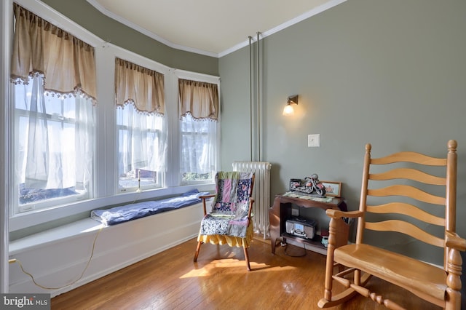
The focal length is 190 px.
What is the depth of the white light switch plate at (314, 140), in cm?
218.4
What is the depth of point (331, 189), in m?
2.010
